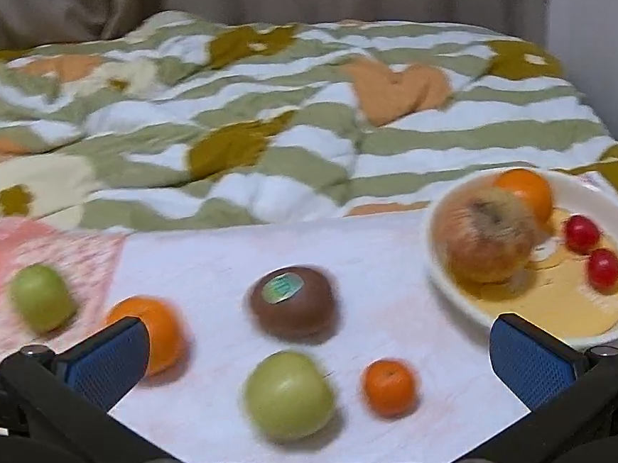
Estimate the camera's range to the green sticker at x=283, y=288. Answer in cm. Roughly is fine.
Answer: 35 cm.
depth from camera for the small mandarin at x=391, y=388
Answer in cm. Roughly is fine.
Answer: 30 cm.
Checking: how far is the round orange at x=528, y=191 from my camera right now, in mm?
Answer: 408 mm.
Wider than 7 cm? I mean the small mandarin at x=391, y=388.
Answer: Nope.
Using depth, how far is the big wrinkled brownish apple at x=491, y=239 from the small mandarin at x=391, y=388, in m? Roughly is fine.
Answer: 0.12 m.
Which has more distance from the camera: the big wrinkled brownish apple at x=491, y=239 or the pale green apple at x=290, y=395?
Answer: The big wrinkled brownish apple.
